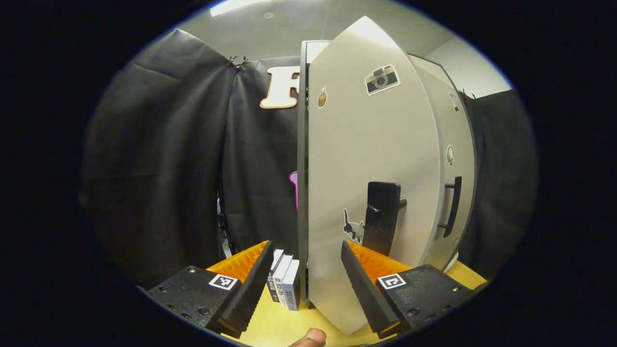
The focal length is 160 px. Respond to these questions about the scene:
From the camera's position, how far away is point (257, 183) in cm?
67.9

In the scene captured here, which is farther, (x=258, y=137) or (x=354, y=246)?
(x=258, y=137)

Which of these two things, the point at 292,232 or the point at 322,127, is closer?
the point at 322,127

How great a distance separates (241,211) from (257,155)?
12.07 inches

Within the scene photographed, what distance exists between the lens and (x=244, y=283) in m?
0.065

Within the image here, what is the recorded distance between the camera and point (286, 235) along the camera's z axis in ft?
2.288

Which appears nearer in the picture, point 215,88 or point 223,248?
point 215,88

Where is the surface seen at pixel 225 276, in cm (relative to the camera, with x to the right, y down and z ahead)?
(-4.9, 6.8, 6.3)

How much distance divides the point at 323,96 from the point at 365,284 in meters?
0.307

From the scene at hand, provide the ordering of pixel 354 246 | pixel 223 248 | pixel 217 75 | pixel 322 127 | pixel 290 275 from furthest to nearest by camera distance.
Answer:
1. pixel 223 248
2. pixel 217 75
3. pixel 290 275
4. pixel 322 127
5. pixel 354 246

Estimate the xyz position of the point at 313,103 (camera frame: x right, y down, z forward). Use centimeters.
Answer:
(1.2, -17.1, 28.8)

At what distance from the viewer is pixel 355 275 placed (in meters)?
0.086

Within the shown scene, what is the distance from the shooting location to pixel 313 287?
31.0 centimetres

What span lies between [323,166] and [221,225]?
668mm

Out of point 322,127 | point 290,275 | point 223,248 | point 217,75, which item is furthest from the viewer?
point 223,248

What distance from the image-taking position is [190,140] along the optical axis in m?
0.428

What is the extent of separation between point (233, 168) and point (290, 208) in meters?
0.334

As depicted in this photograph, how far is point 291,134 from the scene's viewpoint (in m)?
0.649

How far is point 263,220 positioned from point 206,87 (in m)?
0.749

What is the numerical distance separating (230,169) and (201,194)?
0.195m

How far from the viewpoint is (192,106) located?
0.401m

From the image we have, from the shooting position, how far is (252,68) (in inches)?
24.45

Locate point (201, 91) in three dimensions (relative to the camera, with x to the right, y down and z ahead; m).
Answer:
(-0.434, -0.391, 0.421)
